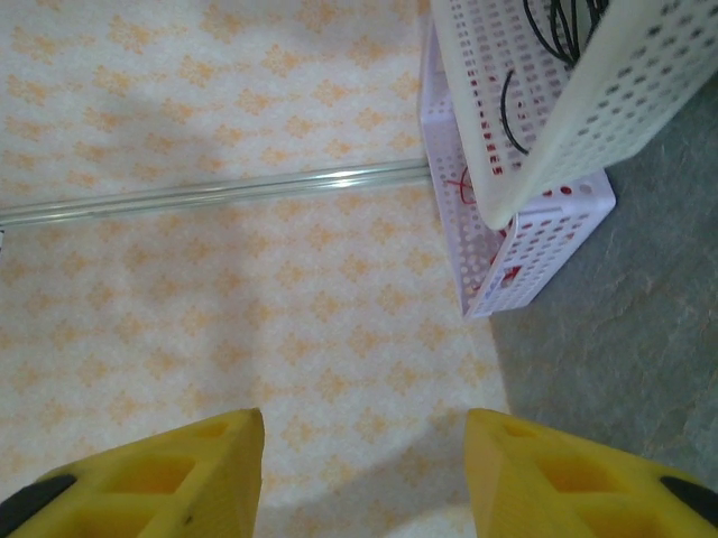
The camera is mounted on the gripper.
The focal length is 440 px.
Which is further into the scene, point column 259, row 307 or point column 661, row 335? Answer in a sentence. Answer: That would be point column 259, row 307.
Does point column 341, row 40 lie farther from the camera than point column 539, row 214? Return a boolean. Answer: true
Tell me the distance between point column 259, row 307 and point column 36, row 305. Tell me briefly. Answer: Close to 43.8 cm.
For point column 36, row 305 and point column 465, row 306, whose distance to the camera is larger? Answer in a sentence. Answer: It would be point column 36, row 305.
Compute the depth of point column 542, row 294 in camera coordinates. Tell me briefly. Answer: 49.1 cm or so.
